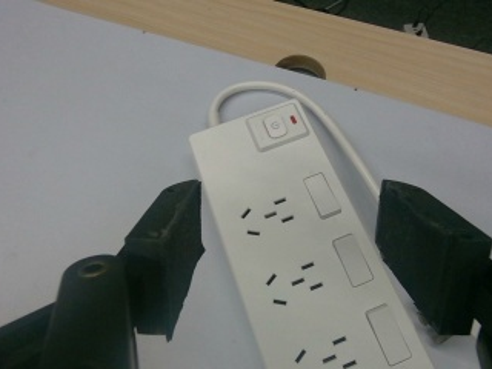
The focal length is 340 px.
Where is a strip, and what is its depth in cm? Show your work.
Location: (303, 254)
Edges: (229, 261), (359, 218)
Size in pixels = sqrt((359 - 229)^2 + (261 - 218)^2) = 137 px
Physical size ≈ 8.4 cm
Distance = focal length * physical size / size in pixels = 340 * 8.4 / 137 = 20.8 cm
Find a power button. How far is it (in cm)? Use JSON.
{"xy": [277, 128], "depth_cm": 23.2}
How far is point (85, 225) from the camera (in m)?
0.242
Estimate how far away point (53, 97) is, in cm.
28.6
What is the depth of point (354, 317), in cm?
18.7
